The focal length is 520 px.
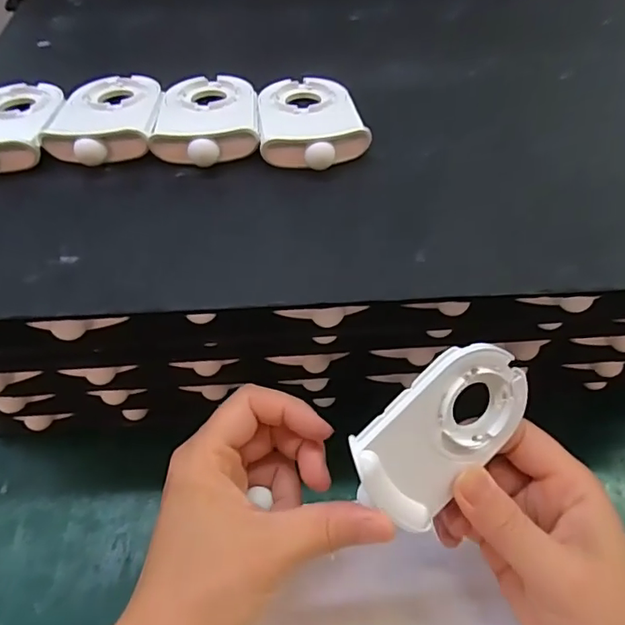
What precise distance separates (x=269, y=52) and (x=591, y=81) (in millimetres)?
210

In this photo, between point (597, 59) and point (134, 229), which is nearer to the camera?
point (134, 229)

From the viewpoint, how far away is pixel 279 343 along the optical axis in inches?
11.40

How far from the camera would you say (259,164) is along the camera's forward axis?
0.283m

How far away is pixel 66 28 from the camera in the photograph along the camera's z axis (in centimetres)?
38.8

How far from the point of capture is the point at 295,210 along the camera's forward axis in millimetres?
261

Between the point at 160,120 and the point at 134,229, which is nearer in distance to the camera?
the point at 134,229

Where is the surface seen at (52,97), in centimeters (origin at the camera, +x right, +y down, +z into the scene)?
(-16.0, -13.2, 31.7)

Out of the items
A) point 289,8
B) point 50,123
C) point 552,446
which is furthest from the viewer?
point 289,8

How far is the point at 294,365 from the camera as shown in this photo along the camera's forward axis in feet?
0.960

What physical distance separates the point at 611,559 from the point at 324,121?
250 mm

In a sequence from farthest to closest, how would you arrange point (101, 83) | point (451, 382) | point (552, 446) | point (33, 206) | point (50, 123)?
point (101, 83) > point (50, 123) > point (33, 206) > point (552, 446) > point (451, 382)

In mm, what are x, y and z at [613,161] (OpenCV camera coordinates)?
(163, -82, 281)

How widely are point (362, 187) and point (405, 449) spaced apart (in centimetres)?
13.4

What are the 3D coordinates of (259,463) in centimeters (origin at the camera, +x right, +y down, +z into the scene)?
(-2.6, 7.5, 25.8)

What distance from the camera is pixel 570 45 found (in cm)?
35.5

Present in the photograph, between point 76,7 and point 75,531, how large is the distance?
0.387 m

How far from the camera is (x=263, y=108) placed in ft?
0.990

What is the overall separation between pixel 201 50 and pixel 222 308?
8.73 inches

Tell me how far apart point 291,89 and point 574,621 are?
0.309 m

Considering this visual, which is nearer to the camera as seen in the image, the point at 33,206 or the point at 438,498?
the point at 438,498

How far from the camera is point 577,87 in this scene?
324mm

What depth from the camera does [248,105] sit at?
0.305 meters
